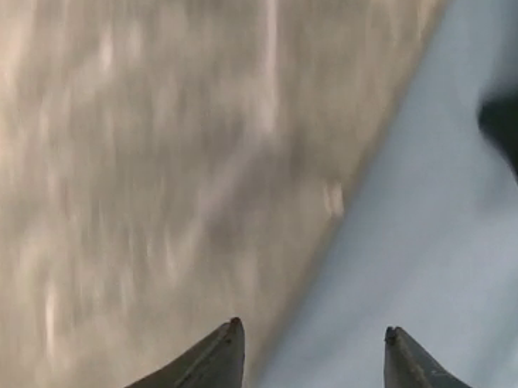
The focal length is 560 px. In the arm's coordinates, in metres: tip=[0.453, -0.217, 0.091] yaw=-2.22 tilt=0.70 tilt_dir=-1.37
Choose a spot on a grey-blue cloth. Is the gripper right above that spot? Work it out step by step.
Grey-blue cloth: pixel (439, 254)
Going straight down, the gripper lands at: (225, 254)
Error right in the picture ≈ 0.103 m
Error up in the picture ≈ -0.016 m
Picture right, in the arm's axes = (cos(yaw), sin(yaw)) = (cos(-2.22), sin(-2.22)) = (-0.605, -0.797)
Picture up, in the arm's axes = (-sin(yaw), cos(yaw)) = (0.797, -0.605)
Move = error right × picture right + error up × picture up = 0.103 × (-0.605, -0.797) + (-0.016) × (0.797, -0.605) = (-0.075, -0.072) m
Target = tip + move = (0.453, -0.217) + (-0.075, -0.072) = (0.378, -0.289) m
Length of the move = √((-0.075)² + (-0.072)²) = 0.104 m
Lined up (within 0.02 m)? 0.104 ≥ 0.02, so no
